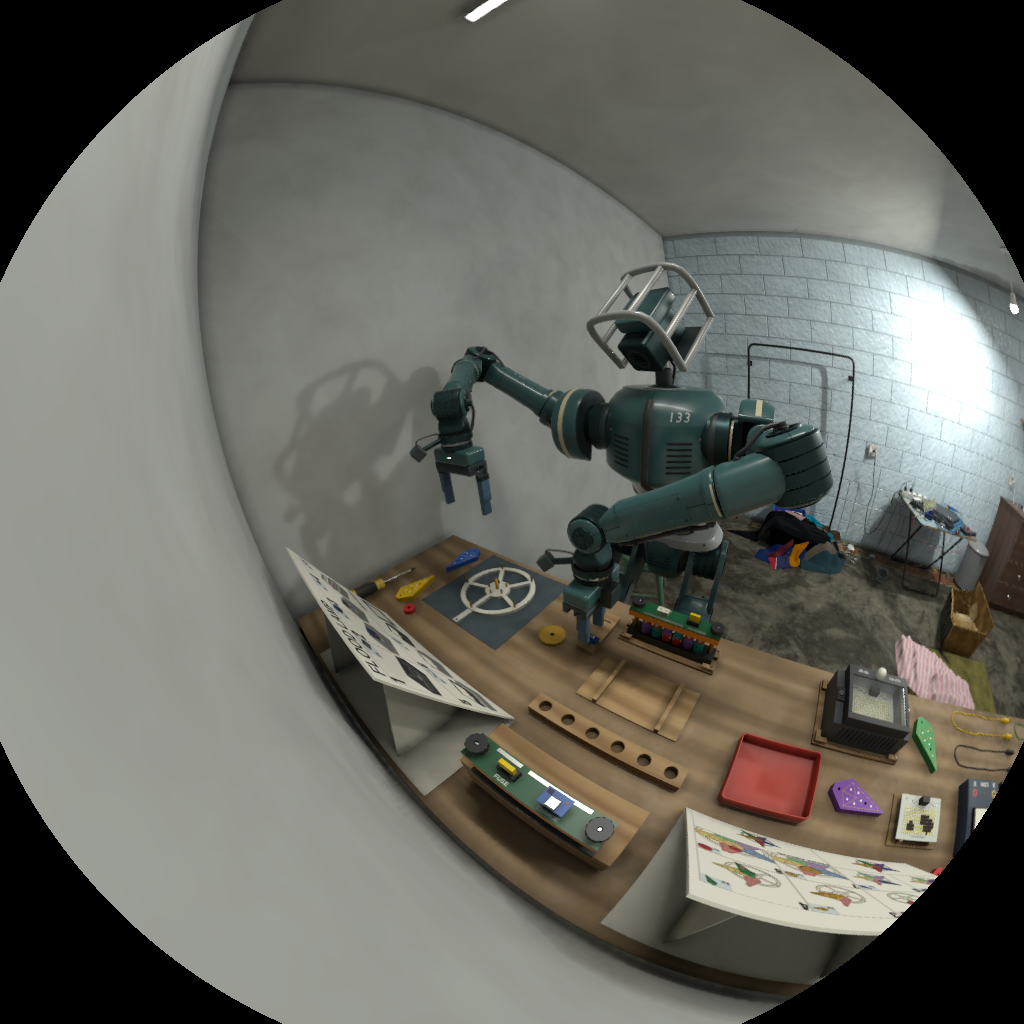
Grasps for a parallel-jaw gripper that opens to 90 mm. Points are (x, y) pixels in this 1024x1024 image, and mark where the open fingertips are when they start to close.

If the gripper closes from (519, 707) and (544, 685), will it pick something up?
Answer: No

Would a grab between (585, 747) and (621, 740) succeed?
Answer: No

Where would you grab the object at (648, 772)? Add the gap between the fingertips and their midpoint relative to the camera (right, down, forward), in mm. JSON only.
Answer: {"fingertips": [[576, 756], [625, 730]], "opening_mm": 86, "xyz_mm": [134, 344, 409]}

